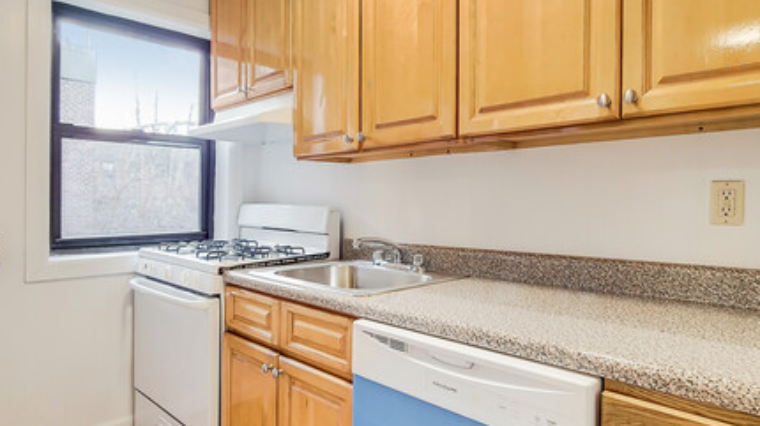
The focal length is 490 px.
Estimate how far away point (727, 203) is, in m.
1.286
